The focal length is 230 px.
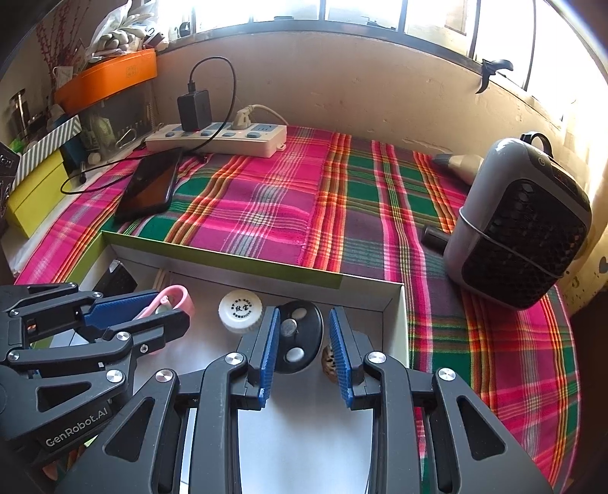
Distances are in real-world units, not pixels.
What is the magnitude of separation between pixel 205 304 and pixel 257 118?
38.3 centimetres

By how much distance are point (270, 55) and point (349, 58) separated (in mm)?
146

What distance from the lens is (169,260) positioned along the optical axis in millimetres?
154

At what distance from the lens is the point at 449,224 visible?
22.9 centimetres

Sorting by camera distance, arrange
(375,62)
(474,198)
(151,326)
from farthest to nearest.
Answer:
1. (375,62)
2. (474,198)
3. (151,326)

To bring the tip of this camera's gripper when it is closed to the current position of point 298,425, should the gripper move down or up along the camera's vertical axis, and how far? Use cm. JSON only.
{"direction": "down", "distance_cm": 5.9}

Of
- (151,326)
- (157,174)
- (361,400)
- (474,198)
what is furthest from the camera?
(157,174)

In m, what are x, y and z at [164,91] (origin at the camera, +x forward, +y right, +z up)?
(0.370, -0.319, 0.379)

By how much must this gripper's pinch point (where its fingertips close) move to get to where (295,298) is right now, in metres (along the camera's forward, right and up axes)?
(0.028, -0.006, 0.007)

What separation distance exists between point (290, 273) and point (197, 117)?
317mm

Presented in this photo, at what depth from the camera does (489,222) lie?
0.119 meters

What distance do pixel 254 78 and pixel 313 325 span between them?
0.461 m

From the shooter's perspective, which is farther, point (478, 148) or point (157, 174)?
point (478, 148)

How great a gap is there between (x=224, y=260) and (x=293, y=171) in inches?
6.95

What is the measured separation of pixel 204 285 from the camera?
0.160 meters

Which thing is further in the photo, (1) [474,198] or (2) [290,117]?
(2) [290,117]

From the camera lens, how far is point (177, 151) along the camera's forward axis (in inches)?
11.58

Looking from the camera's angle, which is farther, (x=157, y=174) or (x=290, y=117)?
(x=290, y=117)

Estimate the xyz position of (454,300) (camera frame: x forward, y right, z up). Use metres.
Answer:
(0.163, 0.127, -0.038)

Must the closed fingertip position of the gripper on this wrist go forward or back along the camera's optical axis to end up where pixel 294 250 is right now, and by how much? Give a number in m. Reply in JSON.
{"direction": "forward", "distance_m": 0.060}

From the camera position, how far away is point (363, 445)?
0.096 metres

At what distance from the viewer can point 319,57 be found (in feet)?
1.002

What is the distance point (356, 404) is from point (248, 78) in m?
0.508

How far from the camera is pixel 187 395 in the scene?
6.2 cm

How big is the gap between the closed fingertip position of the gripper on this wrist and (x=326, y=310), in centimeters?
2.9

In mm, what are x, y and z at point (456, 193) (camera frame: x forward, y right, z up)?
(279, 224, 90)

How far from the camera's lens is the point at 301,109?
0.388 m
